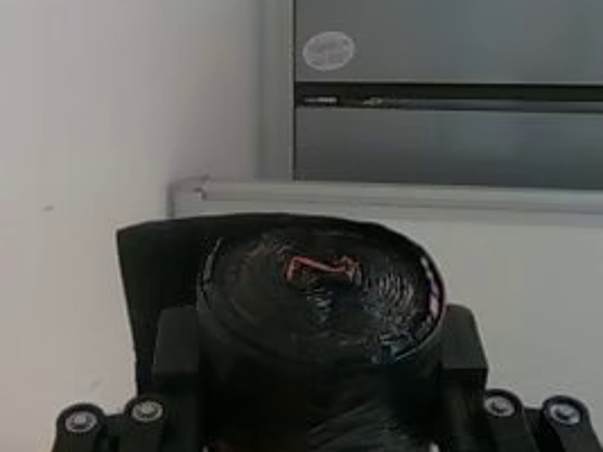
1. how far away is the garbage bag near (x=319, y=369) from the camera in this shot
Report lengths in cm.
15 centimeters, roughly.
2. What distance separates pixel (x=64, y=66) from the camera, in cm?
Somewhere near 72 centimeters.
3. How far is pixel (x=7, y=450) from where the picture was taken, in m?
Somewhere near 0.66 meters.
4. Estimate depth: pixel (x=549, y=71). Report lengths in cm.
About 117 centimeters from the camera.
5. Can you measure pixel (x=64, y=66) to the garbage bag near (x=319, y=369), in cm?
Just about 62 centimeters.
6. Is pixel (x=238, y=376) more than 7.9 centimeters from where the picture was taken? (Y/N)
Y
